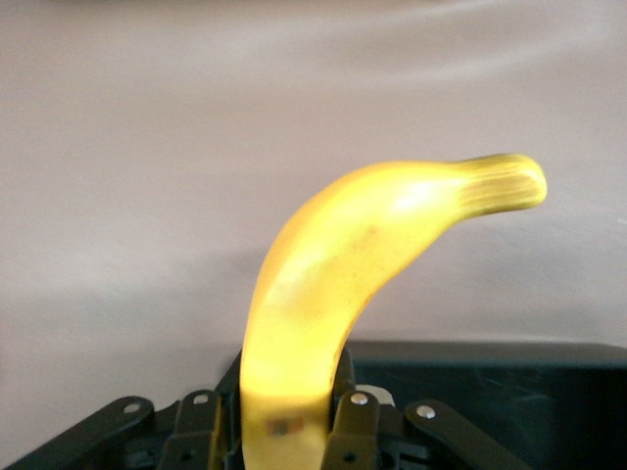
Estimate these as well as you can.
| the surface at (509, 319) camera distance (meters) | 0.33 |
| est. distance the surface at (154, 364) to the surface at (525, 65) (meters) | 0.43 |
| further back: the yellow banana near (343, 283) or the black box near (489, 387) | black box |
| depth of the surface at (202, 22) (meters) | 0.36 |
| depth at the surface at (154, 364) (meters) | 0.33 |
